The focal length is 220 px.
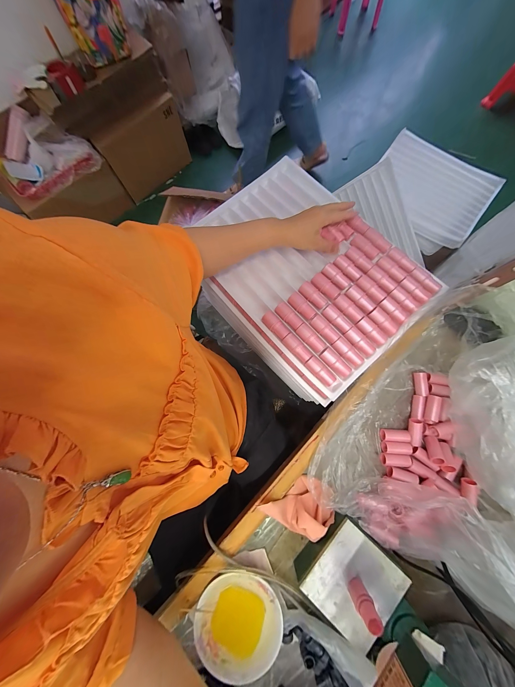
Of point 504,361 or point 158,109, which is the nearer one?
point 504,361

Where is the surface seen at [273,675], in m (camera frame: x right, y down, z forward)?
(0.026, 0.521, 0.348)

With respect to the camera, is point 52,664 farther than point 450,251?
No

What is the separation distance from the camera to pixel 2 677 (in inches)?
4.63

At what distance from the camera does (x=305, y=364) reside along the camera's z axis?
1.299ft

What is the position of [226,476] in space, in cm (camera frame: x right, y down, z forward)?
(-6.0, 25.3, 42.1)

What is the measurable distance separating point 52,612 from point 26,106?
1.776 metres

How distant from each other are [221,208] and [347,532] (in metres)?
0.646

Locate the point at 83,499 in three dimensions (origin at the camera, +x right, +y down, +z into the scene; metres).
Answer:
(-0.122, 0.110, 0.156)

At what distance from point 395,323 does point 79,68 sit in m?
1.541

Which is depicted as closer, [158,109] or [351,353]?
[351,353]

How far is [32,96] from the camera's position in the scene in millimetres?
943

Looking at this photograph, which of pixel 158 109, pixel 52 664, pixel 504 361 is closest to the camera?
pixel 52 664

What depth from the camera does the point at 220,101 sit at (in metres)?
1.419

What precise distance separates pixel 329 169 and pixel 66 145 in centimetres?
152.8

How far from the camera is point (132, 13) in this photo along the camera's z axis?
0.981 meters

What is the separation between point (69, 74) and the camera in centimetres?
88.9

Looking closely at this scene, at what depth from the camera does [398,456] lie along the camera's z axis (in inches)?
15.86

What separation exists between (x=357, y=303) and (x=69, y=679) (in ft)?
1.872

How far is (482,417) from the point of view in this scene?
0.341 meters

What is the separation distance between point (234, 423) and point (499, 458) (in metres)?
0.399

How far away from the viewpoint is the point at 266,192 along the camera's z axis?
50.1cm

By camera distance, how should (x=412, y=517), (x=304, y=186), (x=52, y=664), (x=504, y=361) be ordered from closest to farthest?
(x=52, y=664) < (x=504, y=361) < (x=412, y=517) < (x=304, y=186)
